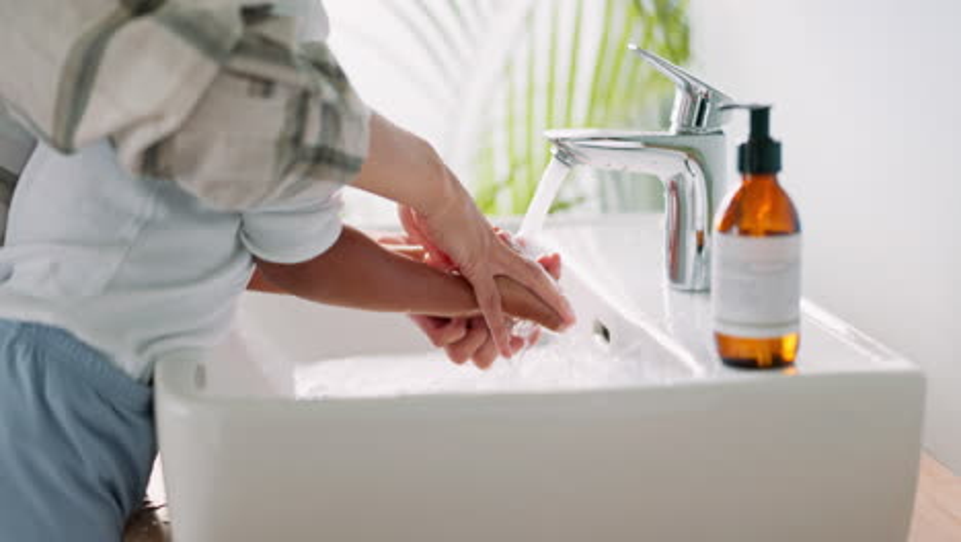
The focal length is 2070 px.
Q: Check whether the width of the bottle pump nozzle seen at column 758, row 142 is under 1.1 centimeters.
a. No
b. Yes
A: a.
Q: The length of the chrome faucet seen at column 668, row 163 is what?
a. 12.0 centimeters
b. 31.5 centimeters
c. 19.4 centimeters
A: c.
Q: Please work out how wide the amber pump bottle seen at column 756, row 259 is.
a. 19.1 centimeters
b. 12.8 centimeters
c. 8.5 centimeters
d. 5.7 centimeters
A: d.
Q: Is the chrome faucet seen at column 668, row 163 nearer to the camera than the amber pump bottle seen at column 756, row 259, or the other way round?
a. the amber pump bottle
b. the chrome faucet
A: a.
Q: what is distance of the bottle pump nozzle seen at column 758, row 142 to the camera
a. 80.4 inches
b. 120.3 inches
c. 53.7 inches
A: c.
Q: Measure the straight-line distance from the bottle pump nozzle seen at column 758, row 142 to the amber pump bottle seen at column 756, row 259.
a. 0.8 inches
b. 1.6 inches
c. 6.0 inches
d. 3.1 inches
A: d.
